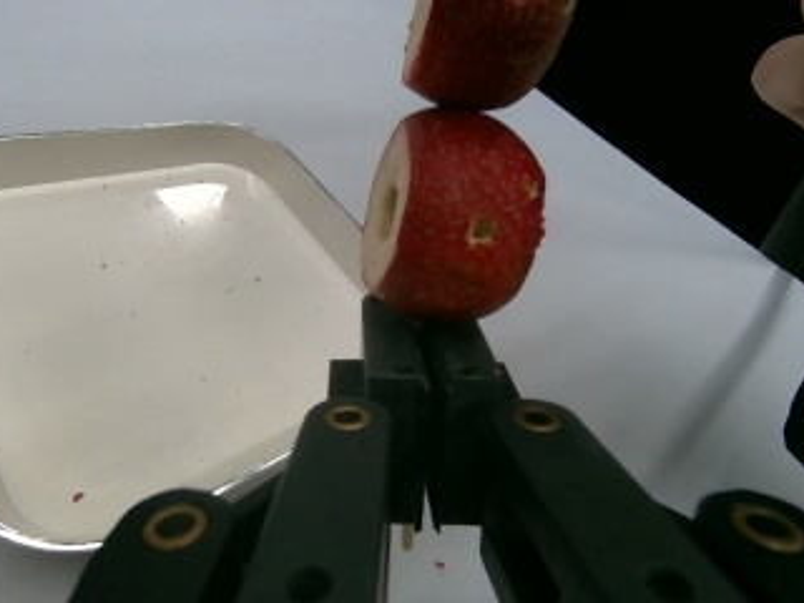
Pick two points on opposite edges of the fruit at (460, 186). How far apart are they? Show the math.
Actual span ≈ 3.3 cm
Edge pixels: (439, 319), (473, 111)
Span in pixels = √((473 − 439)² + (319 − 111)²) = 211 px
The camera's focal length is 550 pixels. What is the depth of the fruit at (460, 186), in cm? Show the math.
Distance from the camera = focal length × actual span / span in pixels = 550 × 3.3 / 211 = 8.6 cm
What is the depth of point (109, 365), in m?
0.163
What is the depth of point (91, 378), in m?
0.158
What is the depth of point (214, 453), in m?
0.156
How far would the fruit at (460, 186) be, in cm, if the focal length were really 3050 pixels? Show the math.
Distance from the camera = focal length × actual span / span in pixels = 3050 × 3.3 / 211 = 47.7 cm
